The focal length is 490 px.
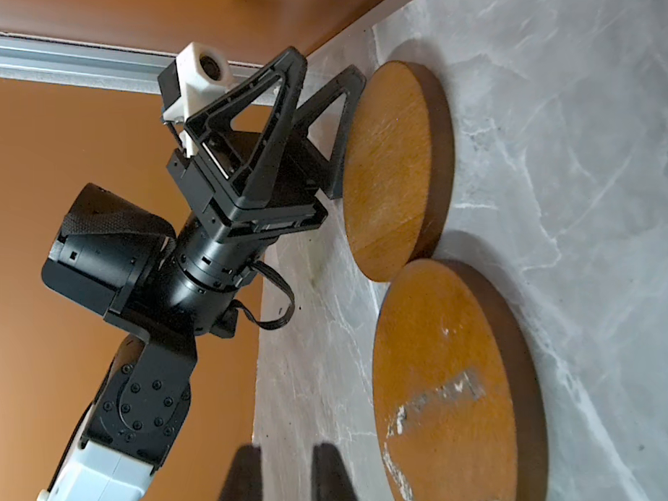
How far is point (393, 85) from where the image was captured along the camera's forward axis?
245 millimetres

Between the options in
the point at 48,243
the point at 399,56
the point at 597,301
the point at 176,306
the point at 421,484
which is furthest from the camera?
the point at 48,243

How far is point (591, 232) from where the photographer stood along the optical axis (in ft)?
0.486

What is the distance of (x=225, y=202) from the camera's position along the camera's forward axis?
0.261 metres

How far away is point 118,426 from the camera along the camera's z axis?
1.042 feet

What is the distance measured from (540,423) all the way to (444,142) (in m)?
0.107

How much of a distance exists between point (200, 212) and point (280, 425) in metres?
0.295

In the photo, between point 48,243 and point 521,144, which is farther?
point 48,243

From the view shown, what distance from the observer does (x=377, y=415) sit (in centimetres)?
25.3

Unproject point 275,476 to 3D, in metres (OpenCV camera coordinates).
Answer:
(-0.064, 0.212, 0.523)

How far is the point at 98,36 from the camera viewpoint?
498 millimetres

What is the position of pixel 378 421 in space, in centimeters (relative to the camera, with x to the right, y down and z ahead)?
(2.0, 7.7, 25.3)

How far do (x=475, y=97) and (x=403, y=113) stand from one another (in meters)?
0.044

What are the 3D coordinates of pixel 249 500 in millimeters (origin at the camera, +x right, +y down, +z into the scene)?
(-14, 36, 80)

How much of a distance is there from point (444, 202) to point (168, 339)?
210 millimetres

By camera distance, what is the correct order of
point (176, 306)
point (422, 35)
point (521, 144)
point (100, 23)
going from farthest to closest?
point (100, 23)
point (176, 306)
point (422, 35)
point (521, 144)

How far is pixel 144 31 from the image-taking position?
18.16 inches

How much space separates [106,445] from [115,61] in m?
0.422

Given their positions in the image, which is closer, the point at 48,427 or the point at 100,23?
the point at 100,23

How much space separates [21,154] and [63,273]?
1.126 feet

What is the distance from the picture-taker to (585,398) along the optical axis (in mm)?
151

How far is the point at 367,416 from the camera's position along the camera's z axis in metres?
0.299

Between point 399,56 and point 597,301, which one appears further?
point 399,56
